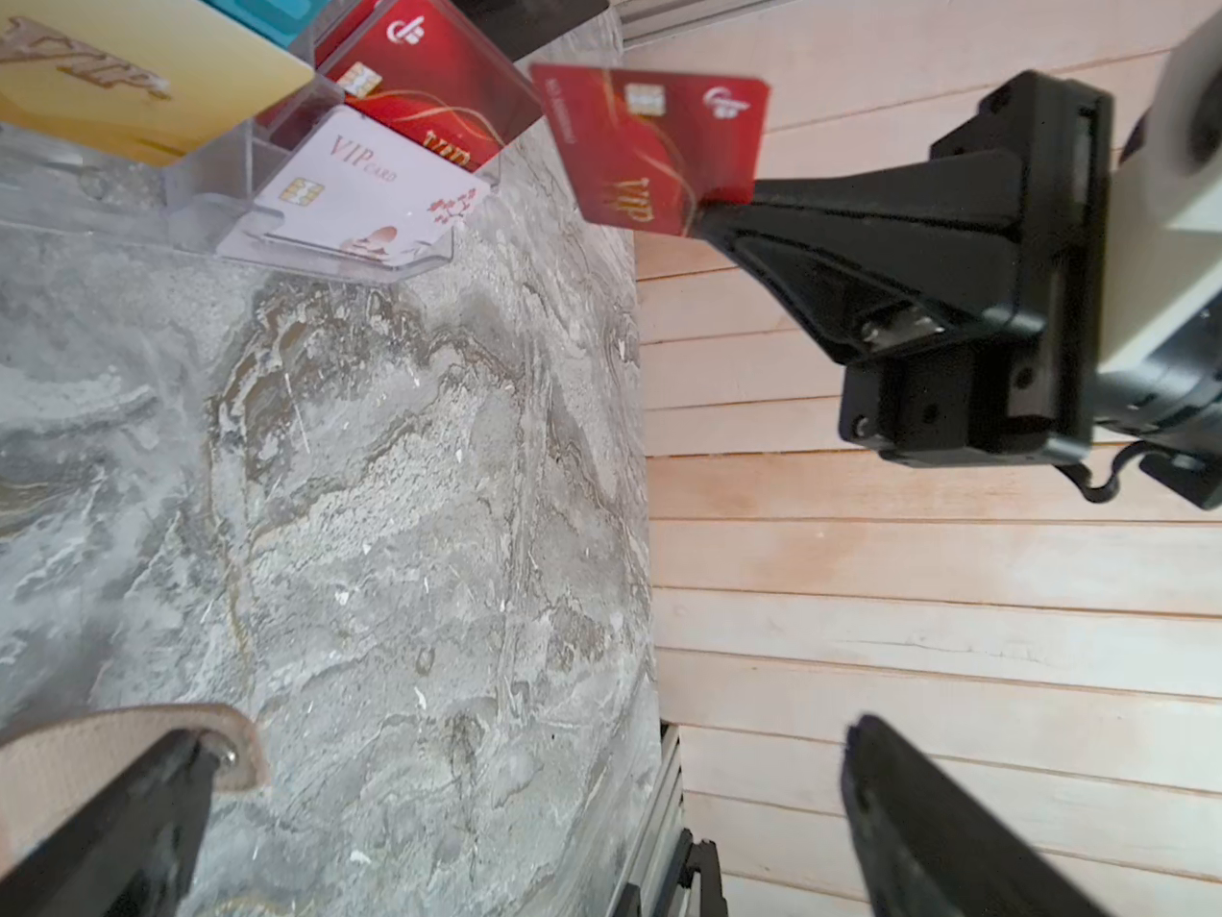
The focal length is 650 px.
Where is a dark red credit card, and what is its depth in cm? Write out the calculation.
Position in the image: (656, 141)
Edges: (557, 145), (757, 159)
Span in pixels = √((757 − 557)² + (159 − 145)²) = 200 px
True span ≈ 5.2 cm
Distance from the camera = focal length × true span ÷ span in pixels = 650 × 5.2 ÷ 200 = 16.9 cm
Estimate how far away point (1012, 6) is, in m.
0.588
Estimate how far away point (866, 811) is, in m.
0.086
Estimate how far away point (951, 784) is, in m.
0.076
